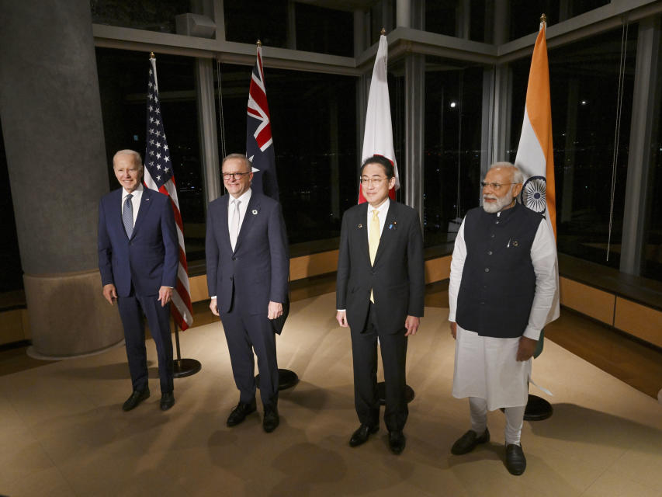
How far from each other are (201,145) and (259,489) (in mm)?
4786

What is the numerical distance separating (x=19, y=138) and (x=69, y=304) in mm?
1443

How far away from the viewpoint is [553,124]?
5825mm

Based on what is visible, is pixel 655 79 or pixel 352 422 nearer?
pixel 352 422

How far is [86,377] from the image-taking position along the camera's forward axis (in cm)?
384

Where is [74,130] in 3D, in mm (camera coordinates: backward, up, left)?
(-4054, 996, 2173)

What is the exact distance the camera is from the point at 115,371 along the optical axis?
12.9 feet

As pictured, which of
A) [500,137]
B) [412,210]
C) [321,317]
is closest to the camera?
[412,210]

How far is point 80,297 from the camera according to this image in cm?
423

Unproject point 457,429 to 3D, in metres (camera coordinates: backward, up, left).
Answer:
(-2.90, -1.12, -0.78)

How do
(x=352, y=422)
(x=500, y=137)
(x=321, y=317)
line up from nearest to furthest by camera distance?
(x=352, y=422), (x=321, y=317), (x=500, y=137)

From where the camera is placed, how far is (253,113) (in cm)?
373

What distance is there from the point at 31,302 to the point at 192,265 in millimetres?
2043

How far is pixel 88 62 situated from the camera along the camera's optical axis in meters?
4.08

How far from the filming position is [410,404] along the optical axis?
3223 millimetres

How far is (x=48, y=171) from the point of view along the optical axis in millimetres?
4029

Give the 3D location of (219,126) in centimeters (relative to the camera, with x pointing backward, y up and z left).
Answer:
(-633, 163, 148)

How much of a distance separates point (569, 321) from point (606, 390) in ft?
5.07

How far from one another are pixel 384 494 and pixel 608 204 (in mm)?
4327

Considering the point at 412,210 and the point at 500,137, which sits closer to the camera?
the point at 412,210

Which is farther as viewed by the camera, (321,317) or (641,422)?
(321,317)

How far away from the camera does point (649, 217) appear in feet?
15.6

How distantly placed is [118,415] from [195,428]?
0.61 meters
